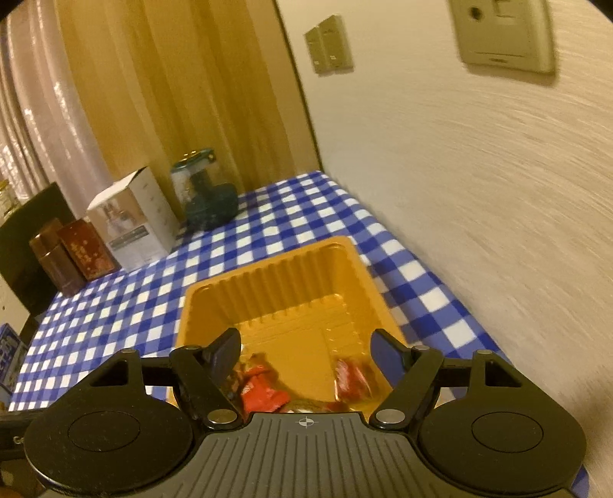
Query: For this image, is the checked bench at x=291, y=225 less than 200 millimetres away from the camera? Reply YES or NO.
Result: NO
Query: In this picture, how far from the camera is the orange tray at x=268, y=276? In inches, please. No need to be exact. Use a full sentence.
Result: The camera is separated from the orange tray at x=268, y=276 by 14 inches.
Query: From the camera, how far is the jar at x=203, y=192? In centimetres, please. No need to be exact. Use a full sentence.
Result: The range from the camera to the jar at x=203, y=192 is 56 centimetres.
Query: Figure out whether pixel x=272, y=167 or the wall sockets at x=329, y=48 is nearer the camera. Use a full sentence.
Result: Of the wall sockets at x=329, y=48 and pixel x=272, y=167, the shallower in depth is the wall sockets at x=329, y=48.
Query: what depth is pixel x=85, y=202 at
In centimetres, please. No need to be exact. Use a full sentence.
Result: Pixel x=85, y=202 sits 57 centimetres from the camera.
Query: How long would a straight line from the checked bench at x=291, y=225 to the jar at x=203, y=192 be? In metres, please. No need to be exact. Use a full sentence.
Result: Measured in 3D, the distance from the checked bench at x=291, y=225 to the jar at x=203, y=192 is 0.21 metres.
